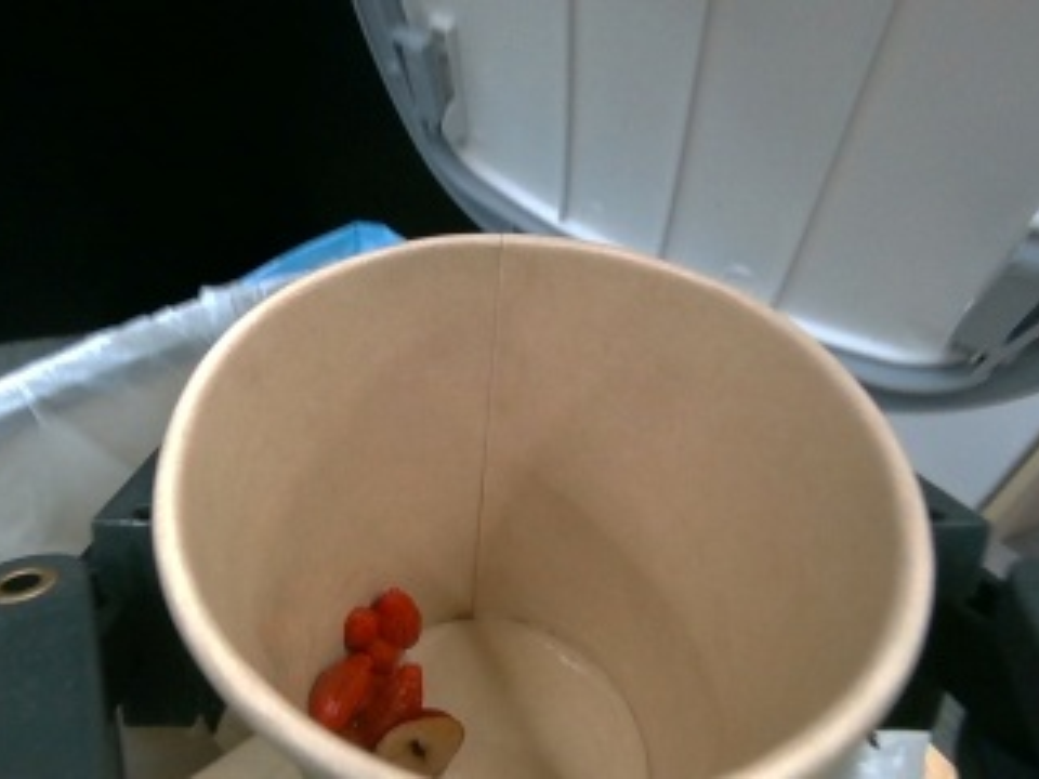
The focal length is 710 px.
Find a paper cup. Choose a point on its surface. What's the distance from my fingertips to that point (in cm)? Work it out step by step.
Where the fingertips would meet: pixel (492, 430), depth: about 11.2 cm
Paper cup: pixel (530, 485), depth: about 13.2 cm
Ahead = object depth - fingertip depth = 13.2 - 11.2 = 2.0 cm
Right of the fingertips: about 0.9 cm
Down from the fingertips: about 1.1 cm
Straight-line distance = sqrt(ahead^2 + right^2 + down^2) = sqrt(2.0^2 + 0.9^2 + 1.1^2) = 2.5 cm
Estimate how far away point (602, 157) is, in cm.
18.5
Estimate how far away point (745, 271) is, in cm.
17.7
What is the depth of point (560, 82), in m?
0.177
